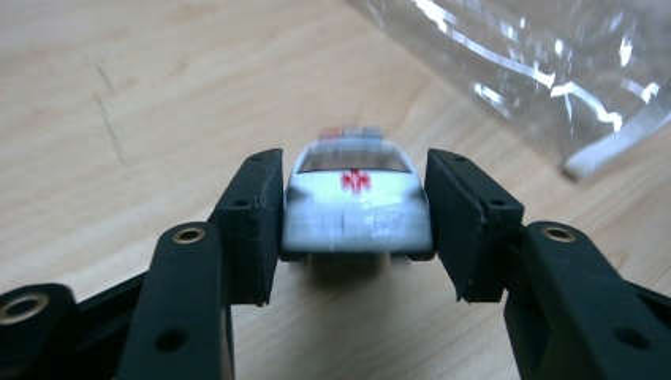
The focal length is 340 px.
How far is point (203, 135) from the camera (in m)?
0.182
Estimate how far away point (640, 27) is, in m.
0.252
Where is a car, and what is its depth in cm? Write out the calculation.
Position in the image: (355, 195)
Edges: (284, 194), (422, 192)
Span in the image = √((422 − 284)² + (194 − 192)²) = 138 px
Actual span ≈ 4.1 cm
Distance = focal length × actual span / span in the image = 340 × 4.1 / 138 = 10.1 cm
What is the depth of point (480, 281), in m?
0.083
